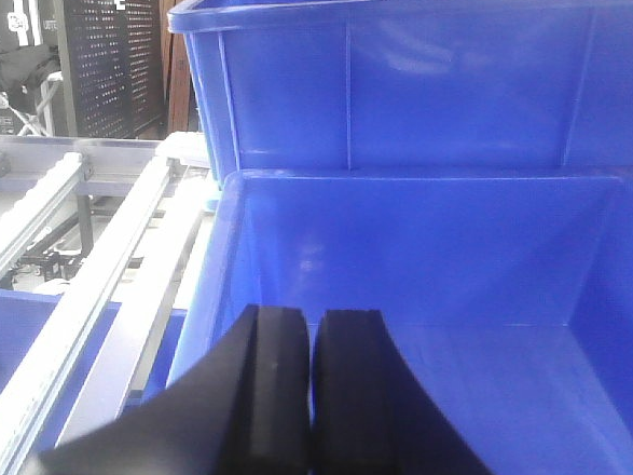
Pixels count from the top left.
Q1. Am I right that the large blue bin seen at 485,265 is closer to the camera than the point at 496,470, or not?
A. Yes B. No
A1. B. No

Q2. Am I right that the point at 507,205 is closer to the camera than the point at 39,138, or not?
A. No B. Yes
A2. B. Yes

Q3. Am I right that the point at 220,465 is closer to the camera than the point at 561,326, or not?
A. Yes B. No
A3. A. Yes

Q4. At what distance from the camera does the point at 290,148 appear?
A. 451 millimeters B. 276 millimeters
A4. A. 451 millimeters

Q5. depth from camera for the point at 471,206
A. 457 millimeters B. 782 millimeters
A5. A. 457 millimeters

Q6. What's the as-the-crow-flies distance from the large blue bin seen at 485,265 to the point at 220,465?
A. 2168 millimeters B. 994 millimeters C. 456 millimeters
A6. C. 456 millimeters

Q7. Based on this photo, what's the distance between the point at 290,148 and the point at 507,205?
A. 190 millimeters B. 59 millimeters C. 128 millimeters D. 87 millimeters
A7. A. 190 millimeters

